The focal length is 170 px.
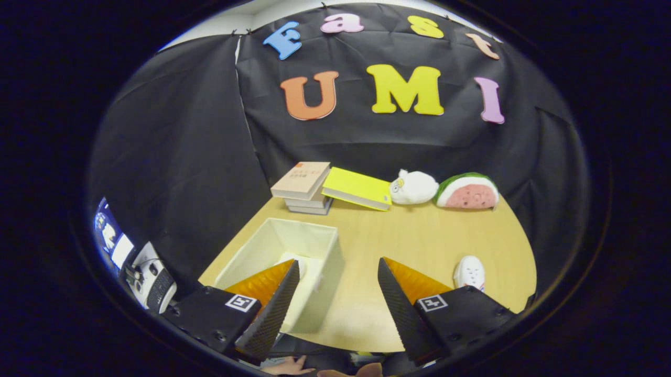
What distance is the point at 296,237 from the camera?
410 mm

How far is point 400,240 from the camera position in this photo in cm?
48.1

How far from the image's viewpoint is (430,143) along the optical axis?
2.434 ft

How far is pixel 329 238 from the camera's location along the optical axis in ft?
1.234

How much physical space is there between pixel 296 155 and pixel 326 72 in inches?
23.31

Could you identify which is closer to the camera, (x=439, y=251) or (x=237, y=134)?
(x=439, y=251)

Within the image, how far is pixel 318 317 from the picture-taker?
25.9 centimetres

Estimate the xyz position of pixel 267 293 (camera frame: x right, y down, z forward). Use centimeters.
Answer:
(-4.8, 7.6, 8.3)

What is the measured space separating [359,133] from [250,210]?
0.872m

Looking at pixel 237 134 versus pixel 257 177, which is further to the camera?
pixel 257 177

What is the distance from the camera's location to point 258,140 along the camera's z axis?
951mm

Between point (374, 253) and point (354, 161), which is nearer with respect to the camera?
point (374, 253)

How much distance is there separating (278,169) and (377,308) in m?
1.036

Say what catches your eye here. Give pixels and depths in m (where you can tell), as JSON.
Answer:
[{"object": "screen", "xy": [121, 250]}, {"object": "white shoe", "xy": [471, 272]}, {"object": "yellow book", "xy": [357, 188], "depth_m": 0.626}, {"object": "white plush toy", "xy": [414, 187], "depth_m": 0.588}, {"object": "watermelon plush", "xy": [466, 191], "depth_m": 0.508}, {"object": "cream storage box", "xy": [325, 272], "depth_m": 0.282}]

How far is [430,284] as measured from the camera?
87 millimetres

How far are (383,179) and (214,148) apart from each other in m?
0.997

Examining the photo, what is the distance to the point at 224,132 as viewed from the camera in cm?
75.3

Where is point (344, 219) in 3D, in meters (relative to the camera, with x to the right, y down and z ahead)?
(0.016, 0.115, 0.615)
